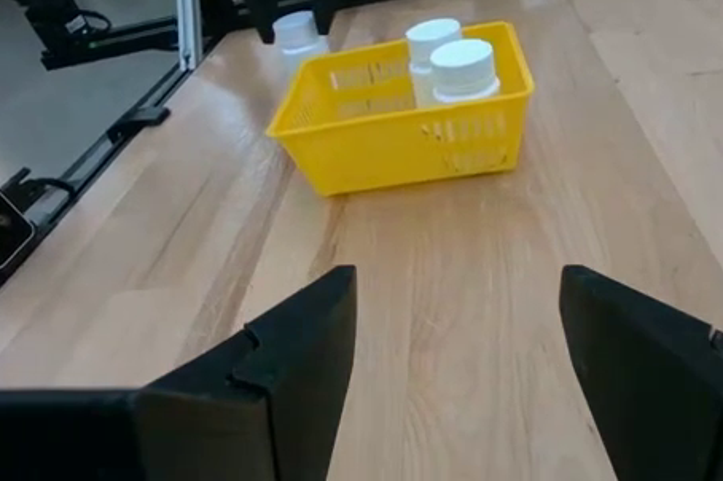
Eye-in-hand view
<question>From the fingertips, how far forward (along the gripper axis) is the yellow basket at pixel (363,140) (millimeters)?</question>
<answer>197 millimeters</answer>
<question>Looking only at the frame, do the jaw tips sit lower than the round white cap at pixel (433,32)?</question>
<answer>yes</answer>
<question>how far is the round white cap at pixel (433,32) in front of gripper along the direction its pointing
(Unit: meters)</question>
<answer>0.249 meters</answer>
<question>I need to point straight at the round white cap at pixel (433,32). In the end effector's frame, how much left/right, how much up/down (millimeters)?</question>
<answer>right by 6 millimeters / up by 38 millimeters</answer>
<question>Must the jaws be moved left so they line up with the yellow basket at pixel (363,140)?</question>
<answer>yes</answer>
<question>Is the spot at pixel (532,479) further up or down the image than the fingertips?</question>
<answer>down</answer>
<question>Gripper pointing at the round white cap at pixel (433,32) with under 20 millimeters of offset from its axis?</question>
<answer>no</answer>
